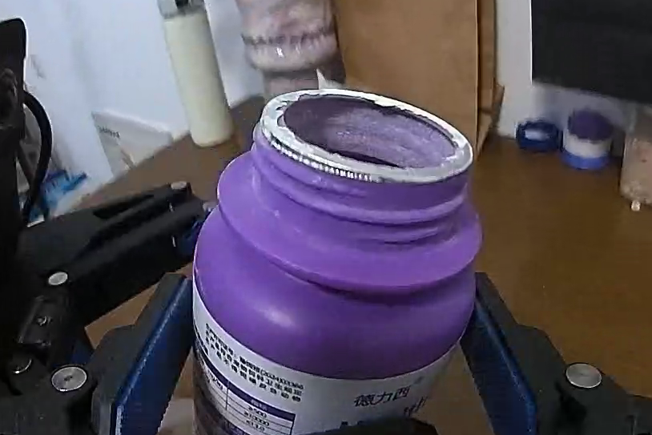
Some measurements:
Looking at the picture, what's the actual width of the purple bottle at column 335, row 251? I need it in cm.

My estimate is 5.4 cm.

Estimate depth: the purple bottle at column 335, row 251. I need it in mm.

Around 81 mm.

